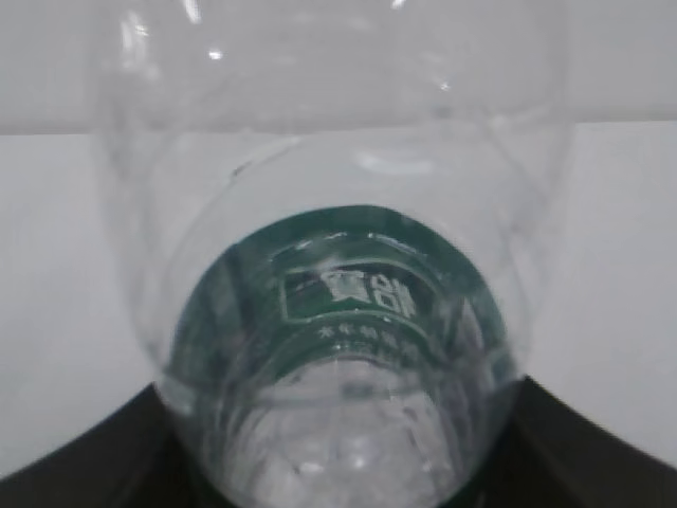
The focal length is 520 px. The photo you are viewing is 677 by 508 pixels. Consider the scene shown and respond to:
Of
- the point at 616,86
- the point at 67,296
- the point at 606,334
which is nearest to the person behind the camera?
the point at 606,334

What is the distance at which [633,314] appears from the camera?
10.18 inches

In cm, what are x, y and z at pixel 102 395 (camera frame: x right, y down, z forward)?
(-11.8, 7.9, 25.8)

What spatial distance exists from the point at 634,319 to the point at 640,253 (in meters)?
0.053

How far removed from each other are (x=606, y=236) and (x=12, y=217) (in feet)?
1.395

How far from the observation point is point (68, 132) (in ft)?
1.758

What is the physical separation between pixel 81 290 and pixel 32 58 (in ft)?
0.928

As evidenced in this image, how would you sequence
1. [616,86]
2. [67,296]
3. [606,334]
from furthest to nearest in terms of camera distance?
[616,86] → [67,296] → [606,334]

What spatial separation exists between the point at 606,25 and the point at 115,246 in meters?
0.396

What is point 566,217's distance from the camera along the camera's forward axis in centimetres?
32.7

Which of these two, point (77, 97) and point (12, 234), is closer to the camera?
point (12, 234)

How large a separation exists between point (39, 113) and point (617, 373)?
546 millimetres

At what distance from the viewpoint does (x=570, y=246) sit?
305 millimetres

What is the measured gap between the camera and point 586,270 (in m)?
0.288

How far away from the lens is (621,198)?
1.096 feet

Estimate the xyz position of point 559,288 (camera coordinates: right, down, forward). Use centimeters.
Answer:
(11.7, 2.9, 28.0)

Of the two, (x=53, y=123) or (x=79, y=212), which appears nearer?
(x=79, y=212)

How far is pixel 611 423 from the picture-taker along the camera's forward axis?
0.215 metres

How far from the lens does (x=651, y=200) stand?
0.328 m

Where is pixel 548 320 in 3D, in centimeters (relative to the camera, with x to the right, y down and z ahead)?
(10.5, 4.3, 26.3)

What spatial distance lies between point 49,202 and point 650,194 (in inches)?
17.30

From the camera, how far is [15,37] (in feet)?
1.552

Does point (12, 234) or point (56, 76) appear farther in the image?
point (56, 76)
